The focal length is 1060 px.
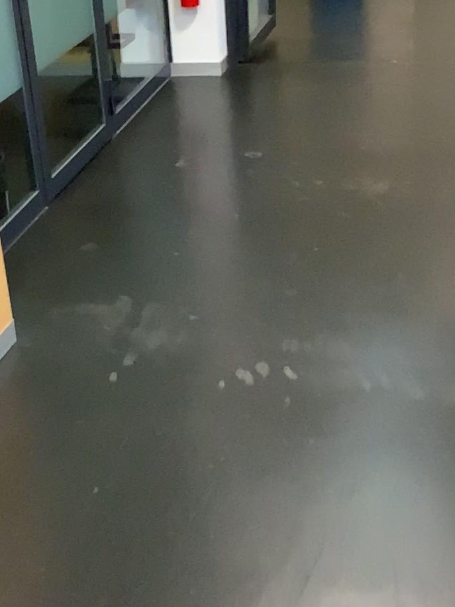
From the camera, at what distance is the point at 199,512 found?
8.03 ft

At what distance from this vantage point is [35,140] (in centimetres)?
451

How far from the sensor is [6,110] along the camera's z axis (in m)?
4.43

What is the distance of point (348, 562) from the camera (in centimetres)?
226

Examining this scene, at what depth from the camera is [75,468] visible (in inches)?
105

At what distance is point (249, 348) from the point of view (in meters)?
3.21

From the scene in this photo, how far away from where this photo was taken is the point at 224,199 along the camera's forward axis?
435 centimetres

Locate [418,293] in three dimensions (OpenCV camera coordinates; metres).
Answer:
(0.62, -0.03, 3.48)

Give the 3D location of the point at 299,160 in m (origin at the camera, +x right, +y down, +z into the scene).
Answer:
(0.32, -0.64, 4.73)

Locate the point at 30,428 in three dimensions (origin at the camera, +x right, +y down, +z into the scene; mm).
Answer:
(-532, 337, 2853)

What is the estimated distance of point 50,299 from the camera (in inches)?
142

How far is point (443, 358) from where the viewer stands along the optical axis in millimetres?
3096
